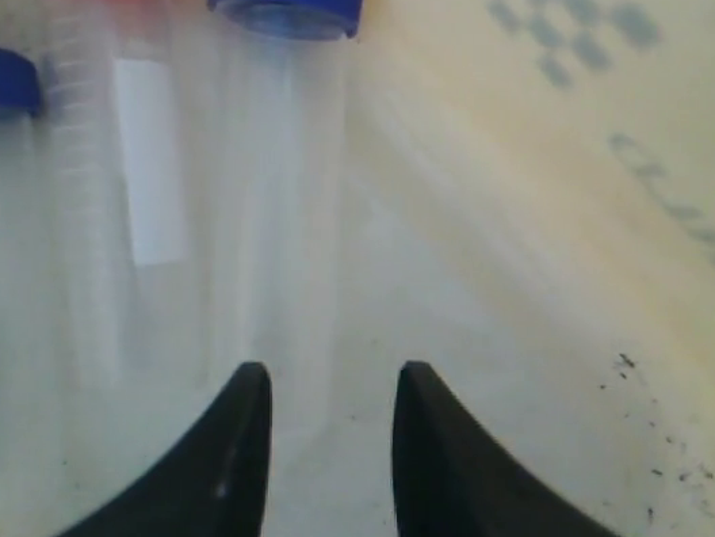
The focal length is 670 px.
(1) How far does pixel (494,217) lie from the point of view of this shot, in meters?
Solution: Around 0.170 meters.
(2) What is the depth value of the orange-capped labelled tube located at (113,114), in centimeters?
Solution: I'd say 15.2 centimeters.
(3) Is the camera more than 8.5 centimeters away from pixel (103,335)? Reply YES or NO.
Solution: YES.
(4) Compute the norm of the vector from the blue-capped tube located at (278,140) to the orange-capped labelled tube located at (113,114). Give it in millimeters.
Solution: That's roughly 39 millimeters.
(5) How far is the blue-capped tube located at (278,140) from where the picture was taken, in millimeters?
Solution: 166 millimeters or so.
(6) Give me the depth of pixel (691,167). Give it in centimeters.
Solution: It's about 10.2 centimeters away.
